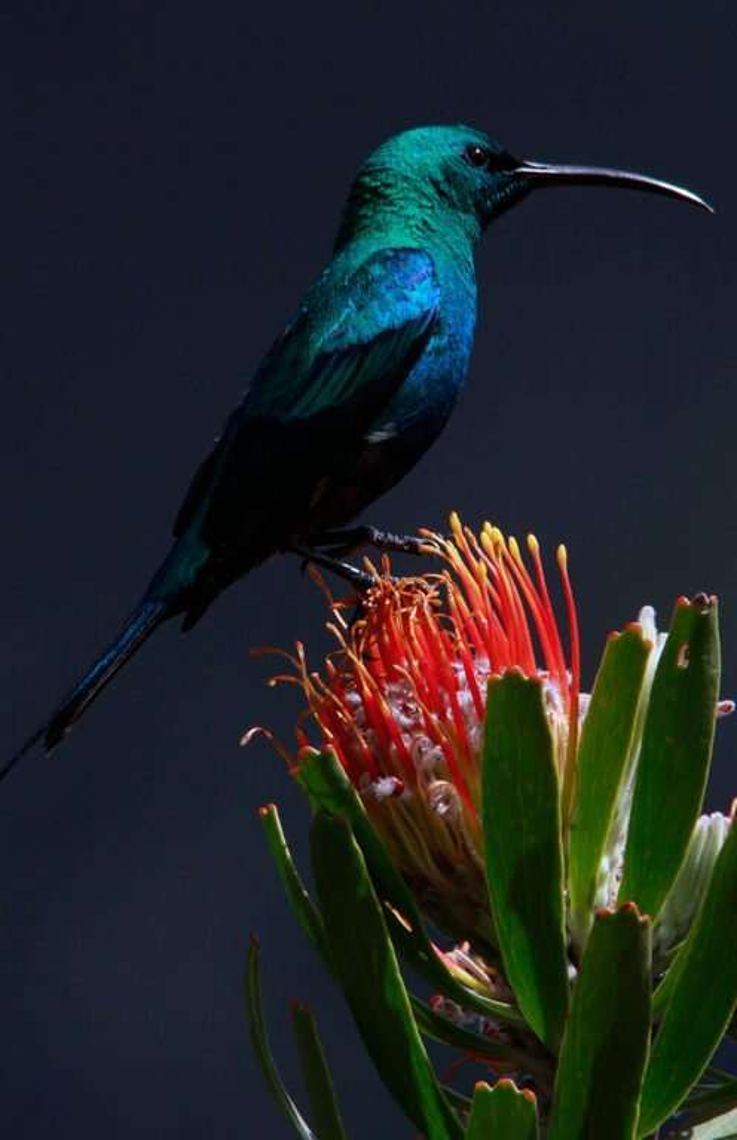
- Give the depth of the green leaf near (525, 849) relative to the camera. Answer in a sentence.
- From the viewpoint of this photo, the green leaf near (525, 849) is 15.8 in away.
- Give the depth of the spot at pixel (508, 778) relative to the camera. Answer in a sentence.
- From the viewpoint of this photo, the spot at pixel (508, 778) is 15.8 in away.
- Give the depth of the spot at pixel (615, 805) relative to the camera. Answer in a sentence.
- From the viewpoint of this photo, the spot at pixel (615, 805) is 16.3 in away.
